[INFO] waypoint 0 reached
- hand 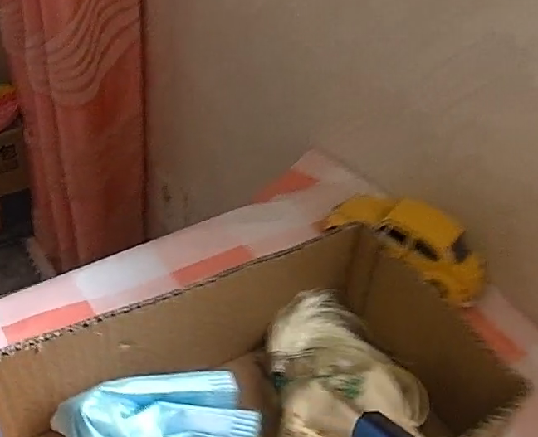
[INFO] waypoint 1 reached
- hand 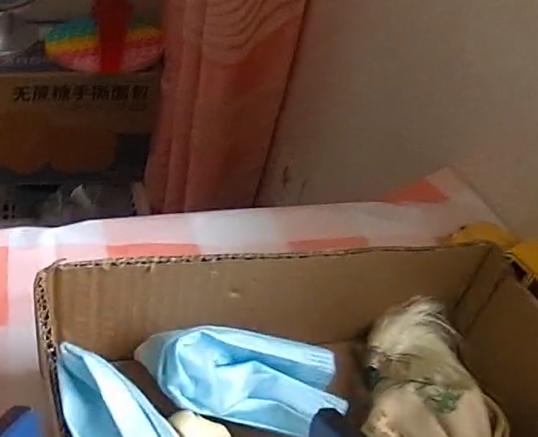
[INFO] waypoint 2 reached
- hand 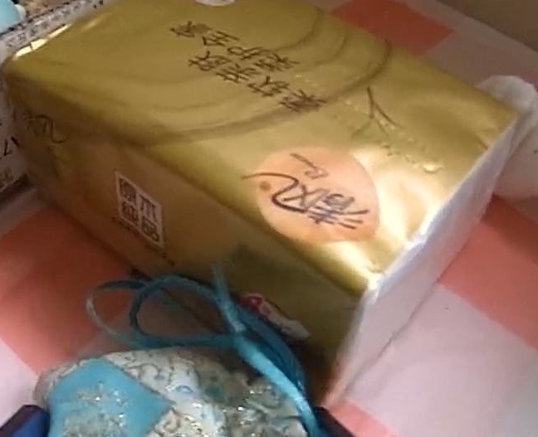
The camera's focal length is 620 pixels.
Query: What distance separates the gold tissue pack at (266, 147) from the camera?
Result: 15.1 centimeters
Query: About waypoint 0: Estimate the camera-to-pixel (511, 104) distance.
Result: 36.8 centimeters
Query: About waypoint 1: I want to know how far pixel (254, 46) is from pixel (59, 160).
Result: 39.5 centimeters
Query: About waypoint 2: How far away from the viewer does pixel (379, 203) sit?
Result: 14.4 centimeters
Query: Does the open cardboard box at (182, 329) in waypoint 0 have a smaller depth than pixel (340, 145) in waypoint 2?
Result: nope
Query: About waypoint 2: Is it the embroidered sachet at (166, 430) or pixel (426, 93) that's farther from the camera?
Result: pixel (426, 93)
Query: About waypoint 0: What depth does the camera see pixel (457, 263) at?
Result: 38.4 centimeters
